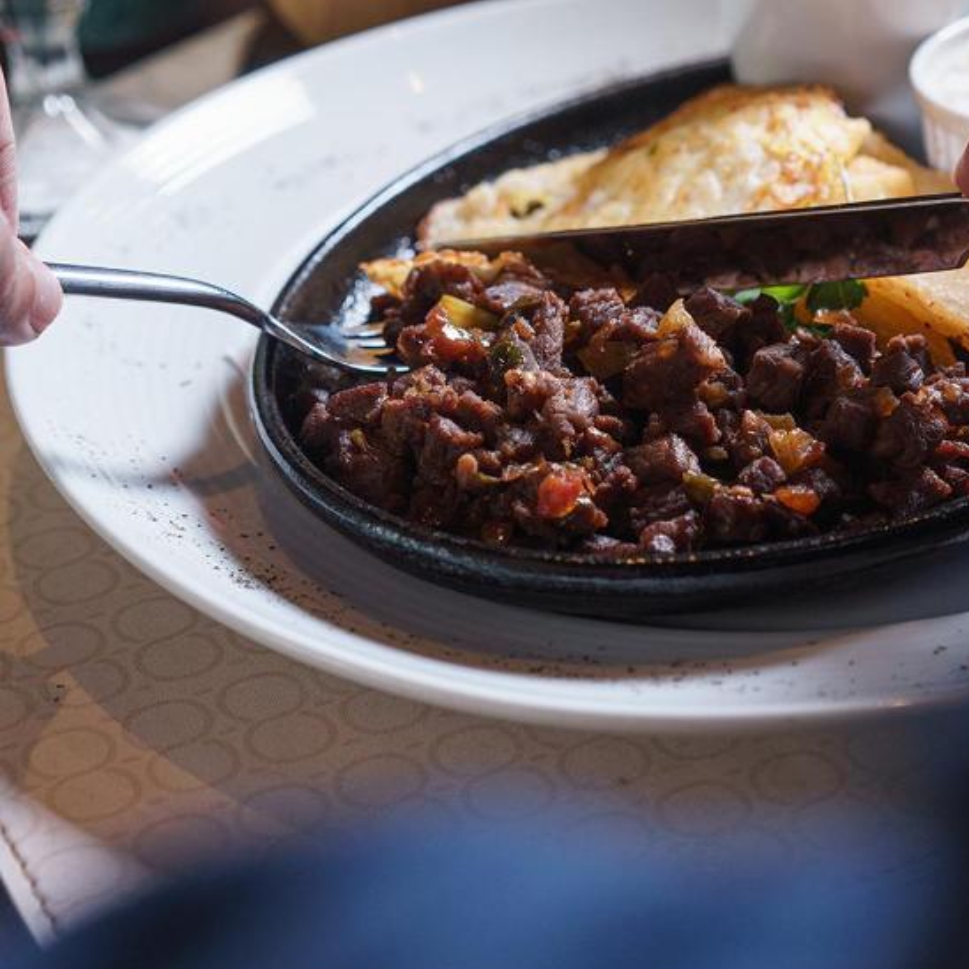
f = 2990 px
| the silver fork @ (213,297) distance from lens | 68 cm |
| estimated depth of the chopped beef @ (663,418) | 65 cm |
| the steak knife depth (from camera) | 67 cm |
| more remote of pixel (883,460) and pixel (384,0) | pixel (384,0) |
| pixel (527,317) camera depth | 68 cm |
